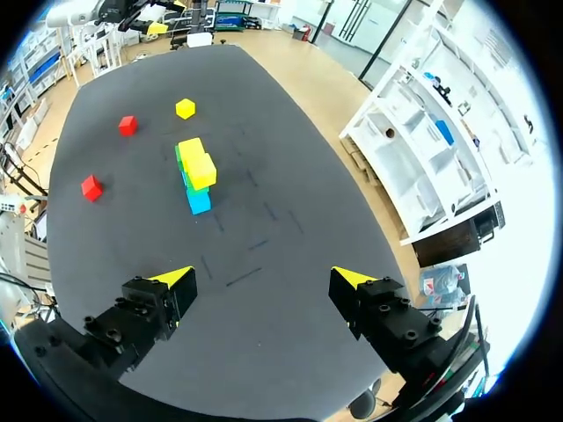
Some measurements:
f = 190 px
**Question:** How far is the spot at pixel <247, 336> from me, looking through this camera in m?
**Answer:** 0.220 m

**Question:** Would you say the spot at pixel <158, 113> is behind the spot at pixel <343, 119>, depth-wise, from the camera's view? Write 1 for yes and 0 for no.
**Answer:** 0

**Question:** For the log: distance between the spot at pixel <397, 96> and the spot at pixel <247, 336> in m?
**Answer:** 1.504 m

**Question:** Depth-wise, the spot at pixel <397, 96> or the spot at pixel <224, 119>: which comes first?
**Answer:** The spot at pixel <224, 119>

**Question:** camera to the spot at pixel <237, 168> distance pls
Report lengths in m.
**Answer:** 0.324 m

**Question:** Find the distance between the spot at pixel <229, 288> and the camera. Report lengths in m.
**Answer:** 0.243 m

**Question:** How far is the spot at pixel <343, 119> away from the spot at pixel <229, 288> in m?
**Answer:** 1.923 m

**Question:** I'm wondering how far the spot at pixel <158, 113> is from the spot at pixel <237, 168>. Report lengths in m.
**Answer:** 0.243 m

